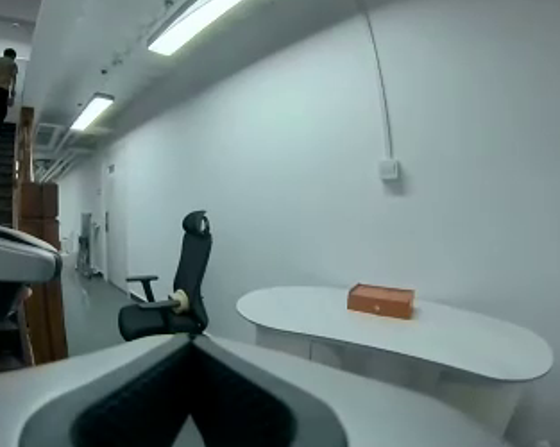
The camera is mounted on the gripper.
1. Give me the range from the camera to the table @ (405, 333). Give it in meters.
About 0.927 m.
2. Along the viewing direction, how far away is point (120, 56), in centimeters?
About 187.3 cm.
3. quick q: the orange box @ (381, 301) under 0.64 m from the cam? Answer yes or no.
No.
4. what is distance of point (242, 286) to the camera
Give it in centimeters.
About 191.5 cm.
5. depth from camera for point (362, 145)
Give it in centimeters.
About 137.3 cm.
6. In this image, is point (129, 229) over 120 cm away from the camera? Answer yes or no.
Yes.
